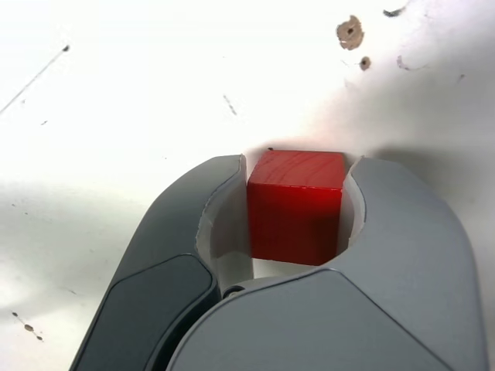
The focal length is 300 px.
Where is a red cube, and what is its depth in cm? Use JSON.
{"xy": [295, 185], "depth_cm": 11.8}
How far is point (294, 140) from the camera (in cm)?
15.7
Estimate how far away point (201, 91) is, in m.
0.156
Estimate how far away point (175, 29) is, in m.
0.146
